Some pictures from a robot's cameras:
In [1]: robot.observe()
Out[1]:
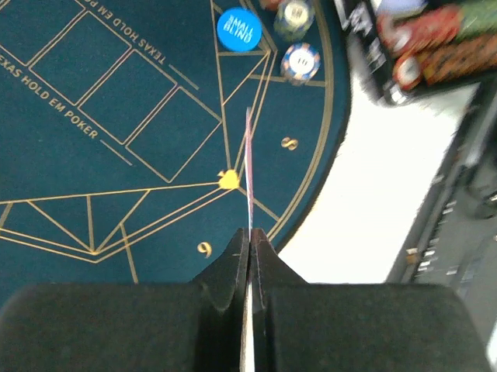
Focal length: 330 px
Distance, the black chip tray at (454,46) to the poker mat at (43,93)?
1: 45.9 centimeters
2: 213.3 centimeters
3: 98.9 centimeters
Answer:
1: 45.9 centimeters
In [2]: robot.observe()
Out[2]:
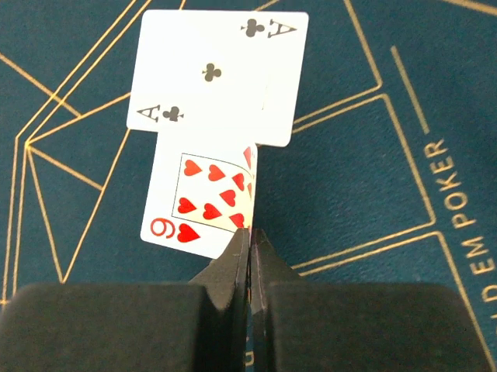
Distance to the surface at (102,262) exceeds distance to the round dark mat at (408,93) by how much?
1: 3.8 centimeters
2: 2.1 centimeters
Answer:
1: 3.8 centimeters
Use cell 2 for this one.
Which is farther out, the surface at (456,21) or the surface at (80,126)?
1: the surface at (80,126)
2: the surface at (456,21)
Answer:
1: the surface at (80,126)
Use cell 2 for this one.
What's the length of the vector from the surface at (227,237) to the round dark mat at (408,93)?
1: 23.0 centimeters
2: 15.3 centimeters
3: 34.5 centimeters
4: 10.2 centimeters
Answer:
4: 10.2 centimeters
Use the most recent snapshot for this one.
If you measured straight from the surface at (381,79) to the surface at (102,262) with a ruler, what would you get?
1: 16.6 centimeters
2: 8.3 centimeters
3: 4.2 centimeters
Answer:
1: 16.6 centimeters
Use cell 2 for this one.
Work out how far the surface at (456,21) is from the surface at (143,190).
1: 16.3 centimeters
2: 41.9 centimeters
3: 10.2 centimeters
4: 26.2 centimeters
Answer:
1: 16.3 centimeters
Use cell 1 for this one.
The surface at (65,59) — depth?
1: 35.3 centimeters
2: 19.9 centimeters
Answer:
1: 35.3 centimeters
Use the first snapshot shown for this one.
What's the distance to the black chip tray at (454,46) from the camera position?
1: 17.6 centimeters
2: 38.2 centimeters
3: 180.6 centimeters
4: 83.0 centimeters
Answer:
2: 38.2 centimeters
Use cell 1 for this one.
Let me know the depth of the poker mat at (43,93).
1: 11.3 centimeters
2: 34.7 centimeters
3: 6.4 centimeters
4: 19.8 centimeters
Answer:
2: 34.7 centimeters
